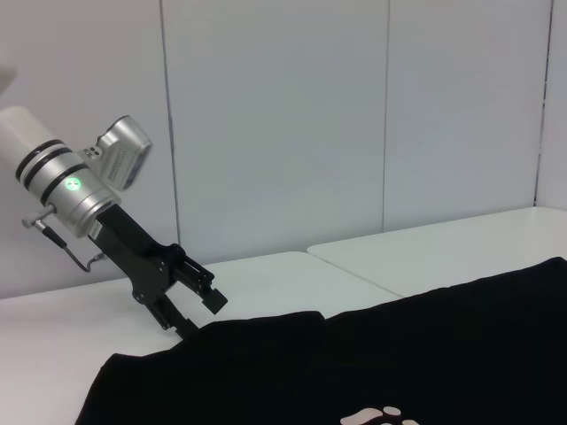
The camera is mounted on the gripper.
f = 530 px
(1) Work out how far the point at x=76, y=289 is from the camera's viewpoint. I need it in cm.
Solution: The camera is 72.9 centimetres from the point at x=76, y=289.
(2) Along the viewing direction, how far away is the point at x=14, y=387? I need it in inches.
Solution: 19.2 inches, roughly.
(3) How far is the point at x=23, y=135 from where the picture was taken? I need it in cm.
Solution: Its depth is about 53.1 centimetres.
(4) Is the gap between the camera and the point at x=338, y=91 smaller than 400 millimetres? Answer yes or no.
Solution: no
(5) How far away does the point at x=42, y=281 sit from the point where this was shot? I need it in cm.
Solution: Its depth is about 73.9 centimetres.
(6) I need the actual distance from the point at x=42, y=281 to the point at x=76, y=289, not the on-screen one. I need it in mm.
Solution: 51 millimetres or so.
